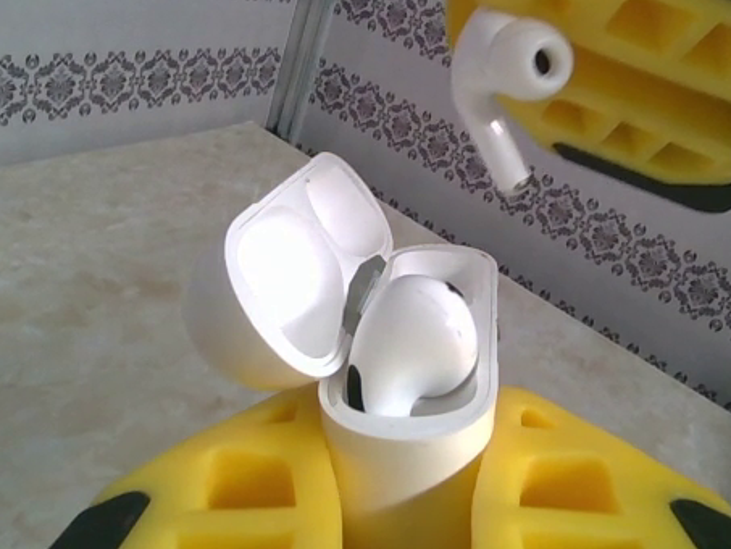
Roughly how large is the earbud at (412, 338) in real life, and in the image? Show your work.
Physical span ≈ 1.5 cm
Endpoints: (412, 275), (412, 407)
Span in pixels = 407 − 275 = 132 px
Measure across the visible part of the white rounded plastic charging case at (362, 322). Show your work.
Physical span ≈ 4.1 cm
Endpoints: (253, 204), (480, 451)
Span in pixels = √((480 − 253)² + (451 − 204)²) = 335 px
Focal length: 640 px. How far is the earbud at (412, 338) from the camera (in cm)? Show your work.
Depth = focal length × physical span / span in pixels = 640 × 1.5 / 132 = 7.3 cm
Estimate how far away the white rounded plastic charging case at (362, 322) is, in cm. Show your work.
Depth = focal length × physical span / span in pixels = 640 × 4.1 / 335 = 7.8 cm
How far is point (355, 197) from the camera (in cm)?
11.1
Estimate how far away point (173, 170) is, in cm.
69.9
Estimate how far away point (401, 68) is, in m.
0.83
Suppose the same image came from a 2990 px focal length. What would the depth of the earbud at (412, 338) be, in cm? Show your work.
Depth = focal length × physical span / span in pixels = 2990 × 1.5 / 132 = 34.0 cm
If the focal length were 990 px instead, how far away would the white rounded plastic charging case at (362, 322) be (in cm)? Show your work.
Depth = focal length × physical span / span in pixels = 990 × 4.1 / 335 = 12.1 cm
